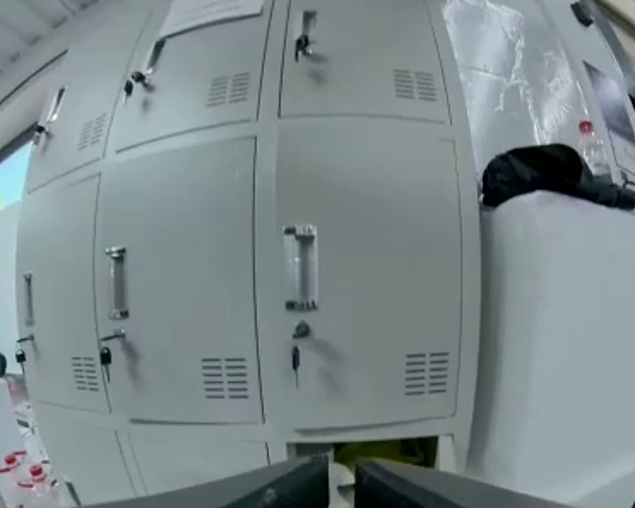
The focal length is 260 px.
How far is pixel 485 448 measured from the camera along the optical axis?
312 mm

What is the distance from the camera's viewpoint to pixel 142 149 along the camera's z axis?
1.363 ft

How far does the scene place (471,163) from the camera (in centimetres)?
38.4

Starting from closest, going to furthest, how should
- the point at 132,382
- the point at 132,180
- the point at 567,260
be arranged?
the point at 567,260 → the point at 132,382 → the point at 132,180

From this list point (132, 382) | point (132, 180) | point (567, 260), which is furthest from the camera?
point (132, 180)

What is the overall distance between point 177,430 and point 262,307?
0.259m

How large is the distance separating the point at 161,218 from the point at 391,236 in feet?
1.146

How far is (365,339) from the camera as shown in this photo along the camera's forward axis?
1.120ft

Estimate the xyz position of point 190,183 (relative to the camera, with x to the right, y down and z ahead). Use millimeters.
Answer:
(-194, -115, 395)

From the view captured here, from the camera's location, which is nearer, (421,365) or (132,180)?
(421,365)

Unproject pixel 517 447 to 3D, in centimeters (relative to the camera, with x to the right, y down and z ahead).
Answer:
(31.6, 28.1, 25.5)

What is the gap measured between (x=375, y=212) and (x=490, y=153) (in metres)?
0.251

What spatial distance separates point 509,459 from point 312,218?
497 mm

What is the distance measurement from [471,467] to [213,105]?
2.618 ft

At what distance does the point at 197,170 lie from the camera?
39.9 cm

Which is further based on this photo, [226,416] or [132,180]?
[132,180]

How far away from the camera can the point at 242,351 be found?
1.143 feet

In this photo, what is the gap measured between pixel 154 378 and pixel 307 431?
260 mm

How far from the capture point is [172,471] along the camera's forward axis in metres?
0.317

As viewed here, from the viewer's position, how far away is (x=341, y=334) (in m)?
0.344

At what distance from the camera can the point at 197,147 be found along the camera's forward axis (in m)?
0.406

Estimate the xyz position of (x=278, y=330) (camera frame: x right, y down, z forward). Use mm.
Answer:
(-57, 106, 350)
